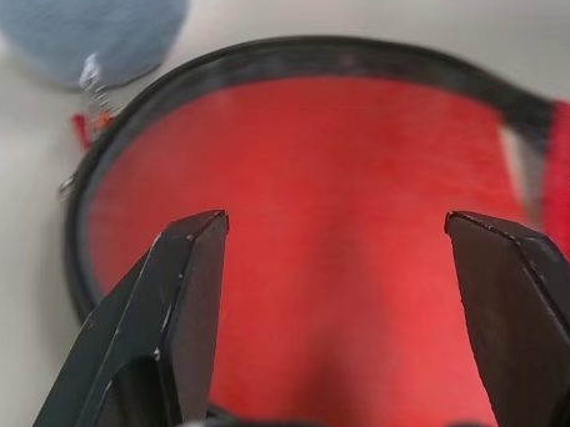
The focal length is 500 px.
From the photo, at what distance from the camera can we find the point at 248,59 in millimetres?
211

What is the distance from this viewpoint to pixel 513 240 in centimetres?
7.8

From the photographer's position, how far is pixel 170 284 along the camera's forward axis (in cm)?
7.0

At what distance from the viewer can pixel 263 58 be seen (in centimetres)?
21.3

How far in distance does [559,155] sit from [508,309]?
0.496 ft

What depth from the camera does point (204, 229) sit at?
0.275 feet

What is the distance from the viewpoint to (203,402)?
7.7cm

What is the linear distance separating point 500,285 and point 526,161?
0.139 meters

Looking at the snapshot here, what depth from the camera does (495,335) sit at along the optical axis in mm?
81

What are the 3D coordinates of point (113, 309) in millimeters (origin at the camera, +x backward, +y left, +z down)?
(-69, 24, 13)

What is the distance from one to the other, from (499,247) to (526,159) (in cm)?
13.8

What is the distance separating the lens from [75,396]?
5.9 cm

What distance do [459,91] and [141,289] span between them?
19.2 cm

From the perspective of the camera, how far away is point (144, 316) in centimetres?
6.6

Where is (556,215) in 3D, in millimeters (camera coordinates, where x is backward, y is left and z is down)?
(-183, -104, 1)

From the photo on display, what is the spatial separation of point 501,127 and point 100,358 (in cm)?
19.6

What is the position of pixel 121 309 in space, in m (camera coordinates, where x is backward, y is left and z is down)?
(-0.068, 0.022, 0.013)
